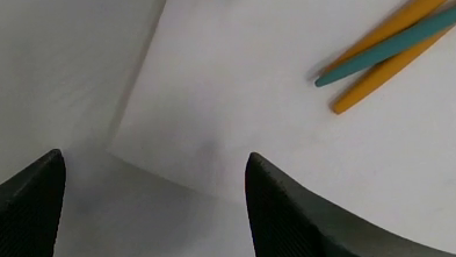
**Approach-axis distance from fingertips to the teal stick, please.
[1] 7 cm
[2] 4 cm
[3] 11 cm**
[1]

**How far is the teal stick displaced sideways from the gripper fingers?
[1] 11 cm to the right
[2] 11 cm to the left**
[1]

